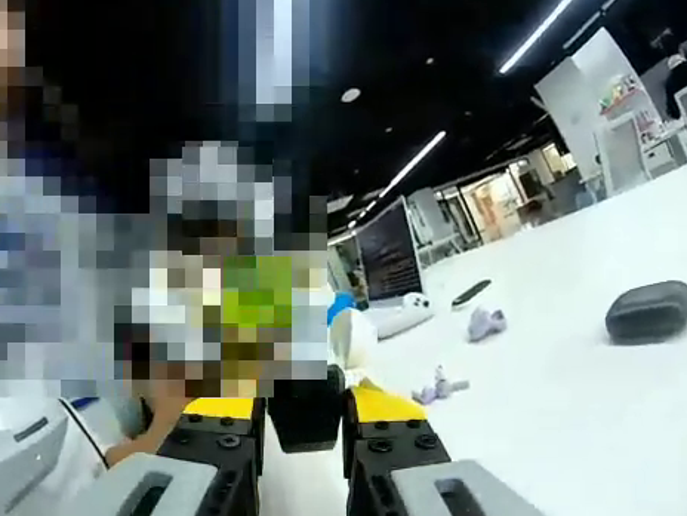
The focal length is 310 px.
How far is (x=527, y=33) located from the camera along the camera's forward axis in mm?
2545

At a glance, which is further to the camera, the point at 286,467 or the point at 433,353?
the point at 433,353

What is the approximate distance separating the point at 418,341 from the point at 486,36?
3.568m

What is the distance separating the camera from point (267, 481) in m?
0.225

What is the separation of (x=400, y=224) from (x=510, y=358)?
49.0 centimetres

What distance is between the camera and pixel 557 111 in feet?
12.313

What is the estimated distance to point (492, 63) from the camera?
9.935 ft

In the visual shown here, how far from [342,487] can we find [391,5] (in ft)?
9.207

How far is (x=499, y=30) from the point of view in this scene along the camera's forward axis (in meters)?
2.453

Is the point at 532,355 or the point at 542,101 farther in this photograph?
the point at 542,101

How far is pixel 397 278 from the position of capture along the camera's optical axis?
2.575 feet

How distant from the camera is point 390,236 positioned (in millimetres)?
795

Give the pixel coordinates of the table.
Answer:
(588,429)

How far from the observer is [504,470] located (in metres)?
0.139

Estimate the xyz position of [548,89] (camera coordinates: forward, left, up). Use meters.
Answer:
(3.706, -3.417, 2.598)

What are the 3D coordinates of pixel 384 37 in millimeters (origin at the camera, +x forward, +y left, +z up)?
(2277, -421, 1946)

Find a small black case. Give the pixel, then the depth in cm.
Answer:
(304, 421), 10.0 cm

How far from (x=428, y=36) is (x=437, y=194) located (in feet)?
10.034

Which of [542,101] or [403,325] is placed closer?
[403,325]
